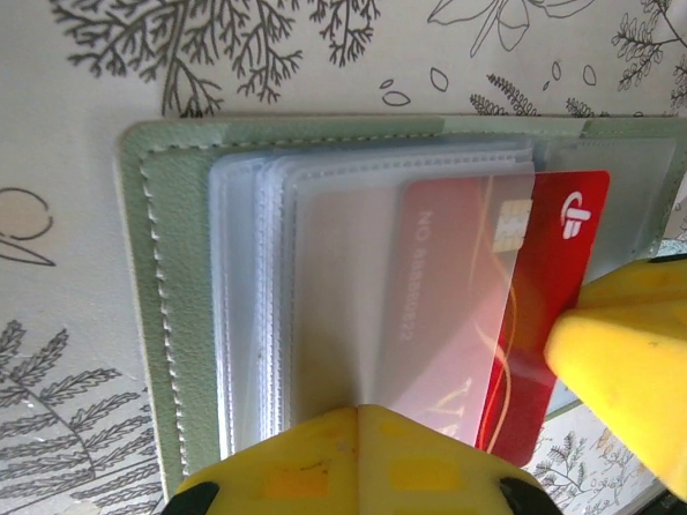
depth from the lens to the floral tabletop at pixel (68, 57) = 5.6cm
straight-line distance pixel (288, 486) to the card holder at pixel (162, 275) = 3.6cm
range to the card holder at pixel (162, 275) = 6.8cm
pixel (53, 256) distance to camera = 6.4cm
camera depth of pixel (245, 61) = 6.7cm
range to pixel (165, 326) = 7.2cm
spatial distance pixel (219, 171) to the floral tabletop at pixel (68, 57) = 2.2cm
